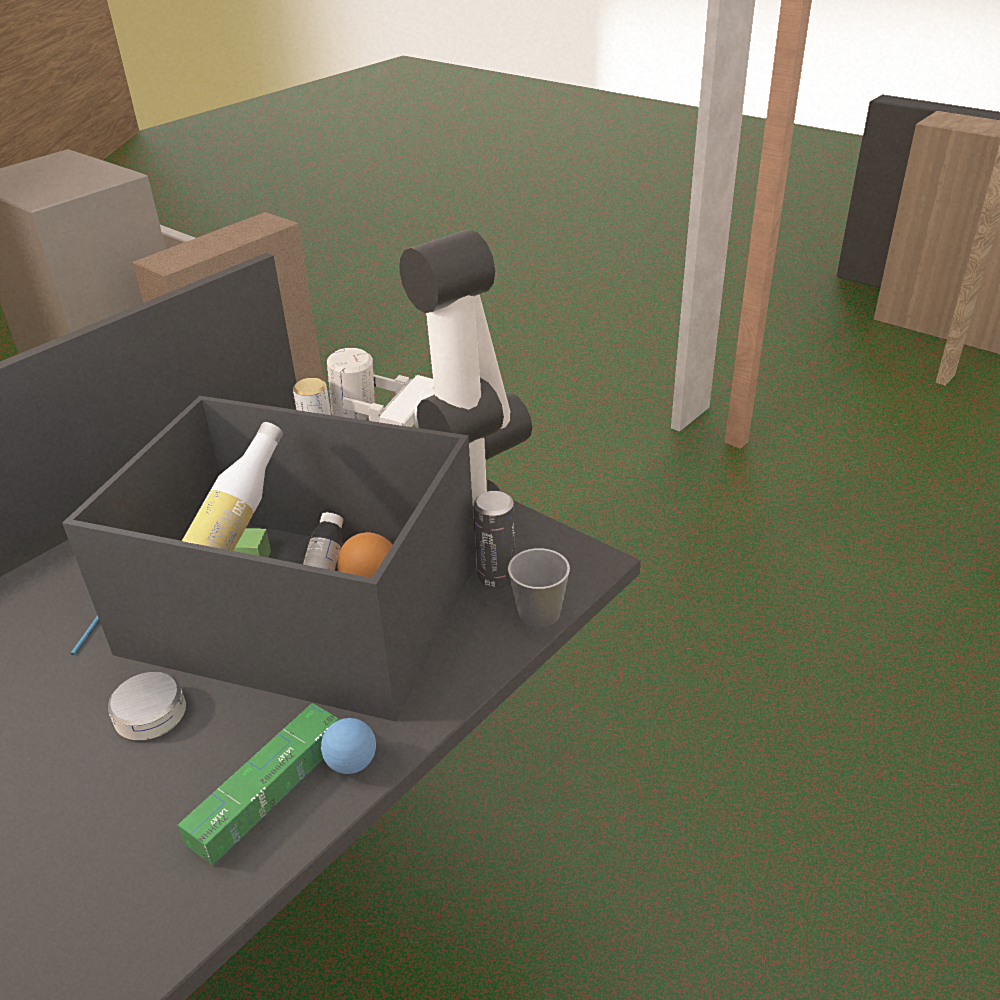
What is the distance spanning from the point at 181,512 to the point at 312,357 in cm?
158.1

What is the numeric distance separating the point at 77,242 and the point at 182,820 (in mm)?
1870

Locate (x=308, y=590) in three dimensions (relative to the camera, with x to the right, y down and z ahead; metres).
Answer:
(-0.212, 0.100, 1.075)

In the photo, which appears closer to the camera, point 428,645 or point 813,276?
point 428,645

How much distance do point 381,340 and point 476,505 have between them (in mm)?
2219

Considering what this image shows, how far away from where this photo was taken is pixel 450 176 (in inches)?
187.42

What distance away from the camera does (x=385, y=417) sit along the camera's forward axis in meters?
1.542

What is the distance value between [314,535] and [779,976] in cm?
104.1

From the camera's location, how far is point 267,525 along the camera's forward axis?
1469mm

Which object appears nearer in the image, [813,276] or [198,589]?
[198,589]

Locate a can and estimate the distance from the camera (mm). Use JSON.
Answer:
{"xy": [494, 537], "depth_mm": 1294}

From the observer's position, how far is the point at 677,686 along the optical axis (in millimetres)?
2078

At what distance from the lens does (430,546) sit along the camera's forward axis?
118.7 cm

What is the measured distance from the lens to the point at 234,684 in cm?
122.4

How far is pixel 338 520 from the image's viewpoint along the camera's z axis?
4.372 ft

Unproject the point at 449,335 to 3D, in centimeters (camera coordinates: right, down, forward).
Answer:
(-6.6, -21.6, 127.9)

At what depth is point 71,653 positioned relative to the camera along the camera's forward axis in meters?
1.273

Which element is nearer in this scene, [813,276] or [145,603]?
[145,603]
